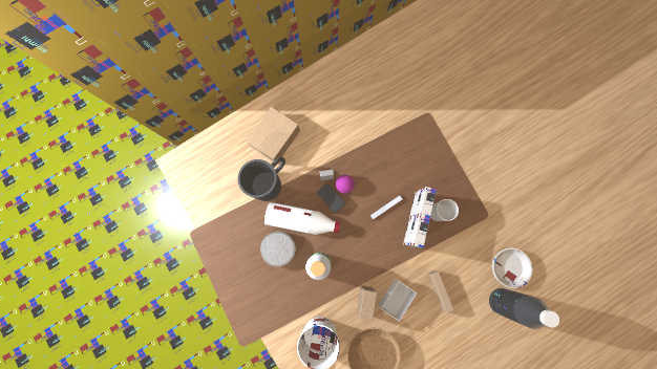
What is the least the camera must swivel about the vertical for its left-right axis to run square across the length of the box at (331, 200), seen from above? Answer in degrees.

around 40 degrees

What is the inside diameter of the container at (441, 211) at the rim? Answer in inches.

around 1.8 inches

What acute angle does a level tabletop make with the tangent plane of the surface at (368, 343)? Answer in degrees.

around 1 degree

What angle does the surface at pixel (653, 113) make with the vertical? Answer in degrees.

around 90 degrees

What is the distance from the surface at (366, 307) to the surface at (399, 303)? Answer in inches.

around 4.7 inches

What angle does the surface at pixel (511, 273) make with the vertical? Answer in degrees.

around 90 degrees

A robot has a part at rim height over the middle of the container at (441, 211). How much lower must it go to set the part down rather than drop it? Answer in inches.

around 2.8 inches

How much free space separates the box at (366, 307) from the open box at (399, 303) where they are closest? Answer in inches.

around 0.7 inches

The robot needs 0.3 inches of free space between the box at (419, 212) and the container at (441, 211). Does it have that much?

yes

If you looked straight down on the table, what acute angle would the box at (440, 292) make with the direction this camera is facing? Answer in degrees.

around 19 degrees

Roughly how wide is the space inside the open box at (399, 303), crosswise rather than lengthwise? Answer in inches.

around 1.9 inches

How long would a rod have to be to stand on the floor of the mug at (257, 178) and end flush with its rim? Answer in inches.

around 4.4 inches

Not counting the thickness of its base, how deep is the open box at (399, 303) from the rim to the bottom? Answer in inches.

around 1.9 inches

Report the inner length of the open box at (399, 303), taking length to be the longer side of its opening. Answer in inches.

around 2.9 inches

